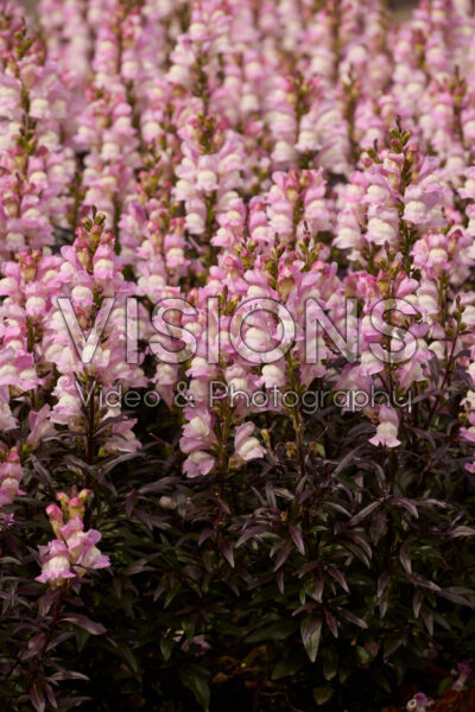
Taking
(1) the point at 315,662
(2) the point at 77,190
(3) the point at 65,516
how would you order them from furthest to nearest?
(2) the point at 77,190 > (1) the point at 315,662 > (3) the point at 65,516

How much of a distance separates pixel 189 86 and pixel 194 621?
11.1 feet

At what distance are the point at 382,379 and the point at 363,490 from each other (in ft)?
1.37

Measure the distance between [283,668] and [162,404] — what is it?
1287mm

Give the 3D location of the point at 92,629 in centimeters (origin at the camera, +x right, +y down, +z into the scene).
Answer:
(-48, 90, 330)

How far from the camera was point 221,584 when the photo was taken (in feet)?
12.9

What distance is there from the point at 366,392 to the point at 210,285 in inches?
28.0

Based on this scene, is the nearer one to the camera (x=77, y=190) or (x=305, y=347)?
(x=305, y=347)

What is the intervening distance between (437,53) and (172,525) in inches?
171

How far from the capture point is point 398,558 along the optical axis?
149 inches

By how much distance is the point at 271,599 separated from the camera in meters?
3.89

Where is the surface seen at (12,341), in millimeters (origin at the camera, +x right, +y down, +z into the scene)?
(-831, -55, 3697)

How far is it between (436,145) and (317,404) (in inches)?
95.4

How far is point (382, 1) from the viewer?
27.7 feet

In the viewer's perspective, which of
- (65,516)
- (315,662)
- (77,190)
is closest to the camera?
(65,516)

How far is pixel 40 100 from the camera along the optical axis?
16.6 ft

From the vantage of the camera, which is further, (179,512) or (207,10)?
(207,10)

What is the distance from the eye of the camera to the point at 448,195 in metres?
5.02

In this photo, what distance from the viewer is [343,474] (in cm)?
394

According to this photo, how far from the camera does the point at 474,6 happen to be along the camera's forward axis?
10.4 meters

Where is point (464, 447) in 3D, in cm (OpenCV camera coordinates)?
(88, 36, 388)

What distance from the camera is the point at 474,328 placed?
405cm
